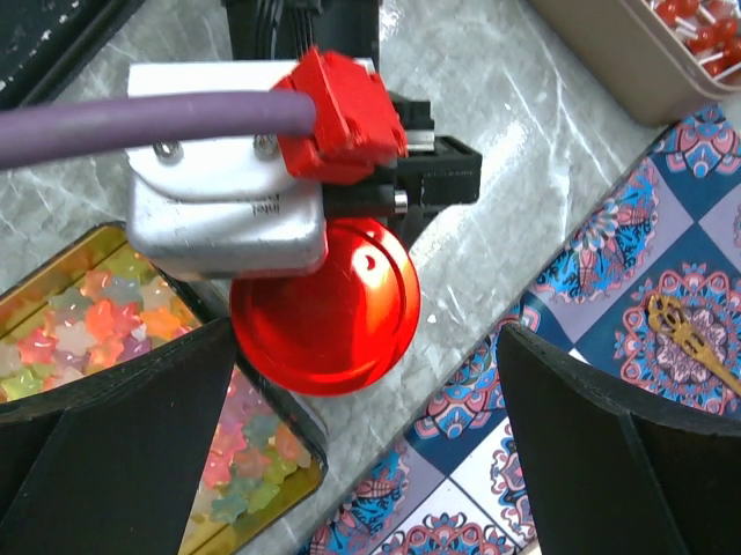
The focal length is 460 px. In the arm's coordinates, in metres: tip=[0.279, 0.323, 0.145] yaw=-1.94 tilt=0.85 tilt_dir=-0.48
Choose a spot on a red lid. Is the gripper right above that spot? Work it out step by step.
Red lid: pixel (325, 332)
Spot straight below the gripper: (363, 332)
Error right in the picture ~ -0.012 m
Error up in the picture ~ 0.001 m
Picture right, in the arm's axes = (cos(yaw), sin(yaw)) = (cos(-1.94), sin(-1.94)) = (-0.361, -0.933)
Picture up, in the arm's axes = (-sin(yaw), cos(yaw)) = (0.933, -0.361)
Move = error right * picture right + error up * picture up = -0.012 * (-0.361, -0.933) + 0.001 * (0.933, -0.361) = (0.005, 0.011) m
Target = tip + move = (0.279, 0.323) + (0.005, 0.011) = (0.284, 0.334) m
Length of the move = sqrt(0.005**2 + 0.011**2) = 0.012 m
Lined up (within 0.02 m)? 0.012 < 0.02, so yes
